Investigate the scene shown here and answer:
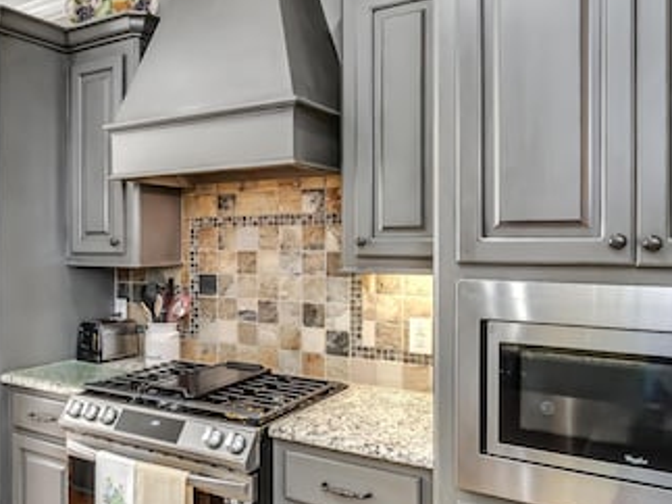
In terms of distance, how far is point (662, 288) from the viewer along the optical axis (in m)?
1.51

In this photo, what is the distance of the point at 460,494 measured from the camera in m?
1.69

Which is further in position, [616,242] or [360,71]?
[360,71]

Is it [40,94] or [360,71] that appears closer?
[360,71]

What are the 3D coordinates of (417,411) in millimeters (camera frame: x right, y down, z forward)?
(252, 520, 2207)

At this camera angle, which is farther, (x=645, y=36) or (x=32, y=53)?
(x=32, y=53)

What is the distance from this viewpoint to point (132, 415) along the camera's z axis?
6.84 feet

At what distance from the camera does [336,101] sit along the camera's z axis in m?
2.31

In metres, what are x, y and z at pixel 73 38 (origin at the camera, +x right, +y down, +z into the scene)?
(-1.16, -0.95, 2.77)

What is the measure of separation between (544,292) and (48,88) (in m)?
2.21

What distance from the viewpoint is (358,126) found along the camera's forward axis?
7.06 feet

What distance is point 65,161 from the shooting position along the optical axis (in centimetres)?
280

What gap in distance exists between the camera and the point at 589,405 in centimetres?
158

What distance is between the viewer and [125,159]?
2.42 m

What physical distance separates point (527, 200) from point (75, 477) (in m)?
1.74

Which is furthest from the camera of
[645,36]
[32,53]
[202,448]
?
[32,53]

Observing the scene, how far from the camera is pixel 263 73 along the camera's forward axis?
213cm

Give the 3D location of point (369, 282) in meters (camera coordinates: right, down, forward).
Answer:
(0.11, 0.12, 2.54)

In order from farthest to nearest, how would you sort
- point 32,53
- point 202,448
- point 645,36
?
point 32,53, point 202,448, point 645,36

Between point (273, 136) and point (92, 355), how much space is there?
140 centimetres

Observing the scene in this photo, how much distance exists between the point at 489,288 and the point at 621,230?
0.30 m

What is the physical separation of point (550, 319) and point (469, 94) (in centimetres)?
56

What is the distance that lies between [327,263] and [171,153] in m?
0.75
